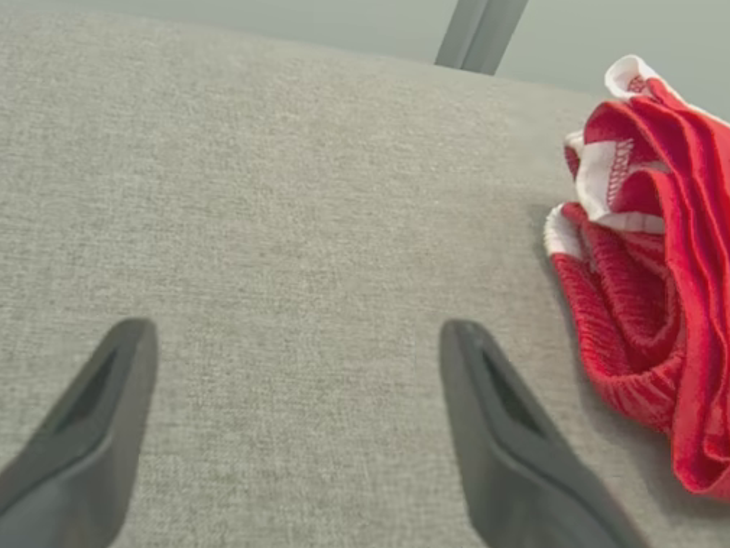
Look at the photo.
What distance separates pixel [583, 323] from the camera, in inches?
About 9.5 inches
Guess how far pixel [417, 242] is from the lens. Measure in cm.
About 26.0 centimetres
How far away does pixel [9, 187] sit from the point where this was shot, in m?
About 0.221 metres
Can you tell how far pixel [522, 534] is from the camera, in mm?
About 79 millimetres
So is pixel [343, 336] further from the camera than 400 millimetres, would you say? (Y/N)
N
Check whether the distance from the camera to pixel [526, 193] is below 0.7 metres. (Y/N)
Y
